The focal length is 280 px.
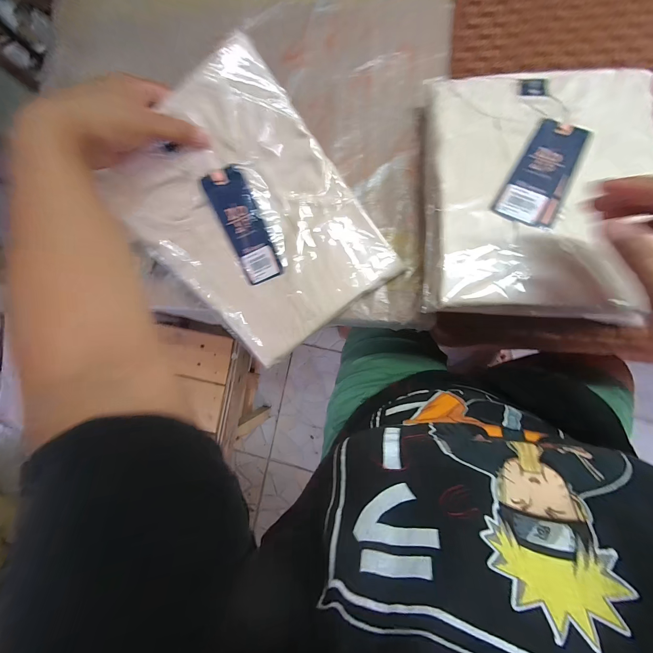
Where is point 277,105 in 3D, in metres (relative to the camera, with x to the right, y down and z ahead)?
(-0.048, -0.213, 0.274)

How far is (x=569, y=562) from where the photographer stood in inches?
5.77

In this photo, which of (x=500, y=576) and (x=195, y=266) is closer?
(x=500, y=576)

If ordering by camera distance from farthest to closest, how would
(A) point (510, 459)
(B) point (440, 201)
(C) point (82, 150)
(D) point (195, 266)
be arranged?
(D) point (195, 266) → (B) point (440, 201) → (C) point (82, 150) → (A) point (510, 459)

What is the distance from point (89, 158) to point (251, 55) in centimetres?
16.7

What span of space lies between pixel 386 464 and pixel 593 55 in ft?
1.603

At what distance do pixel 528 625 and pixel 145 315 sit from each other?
305 mm

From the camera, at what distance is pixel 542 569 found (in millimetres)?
145

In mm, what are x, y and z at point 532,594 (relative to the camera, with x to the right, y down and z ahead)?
(98, 128, 136)

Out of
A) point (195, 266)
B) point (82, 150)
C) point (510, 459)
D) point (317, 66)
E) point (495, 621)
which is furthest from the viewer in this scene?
point (317, 66)

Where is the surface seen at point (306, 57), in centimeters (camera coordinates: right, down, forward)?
(-2.5, -34.7, 36.6)

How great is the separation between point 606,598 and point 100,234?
373 mm

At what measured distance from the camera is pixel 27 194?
0.627 feet

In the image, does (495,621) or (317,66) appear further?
(317,66)

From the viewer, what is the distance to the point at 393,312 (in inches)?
13.06

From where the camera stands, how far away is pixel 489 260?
0.852 feet

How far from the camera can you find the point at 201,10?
380 millimetres

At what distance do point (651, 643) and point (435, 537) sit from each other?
0.089 m

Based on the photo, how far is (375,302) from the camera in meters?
0.337

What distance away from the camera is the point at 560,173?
10.39 inches

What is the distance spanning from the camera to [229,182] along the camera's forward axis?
0.966 feet

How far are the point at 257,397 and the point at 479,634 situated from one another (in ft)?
3.101

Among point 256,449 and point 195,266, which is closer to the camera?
point 195,266
